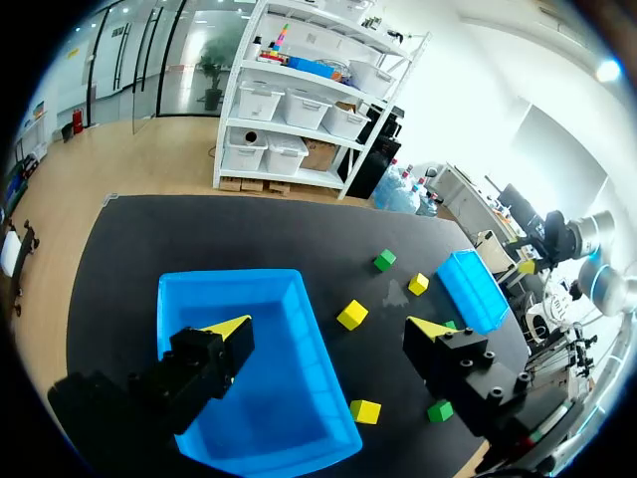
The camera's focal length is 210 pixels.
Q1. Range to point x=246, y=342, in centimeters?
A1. 9.7 cm

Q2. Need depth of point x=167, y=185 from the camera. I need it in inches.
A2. 47.7 in

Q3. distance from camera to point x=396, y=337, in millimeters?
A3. 323 mm

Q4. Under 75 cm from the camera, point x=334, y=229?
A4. yes

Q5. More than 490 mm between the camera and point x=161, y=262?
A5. no

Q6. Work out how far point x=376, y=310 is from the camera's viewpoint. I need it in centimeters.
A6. 34.7 cm

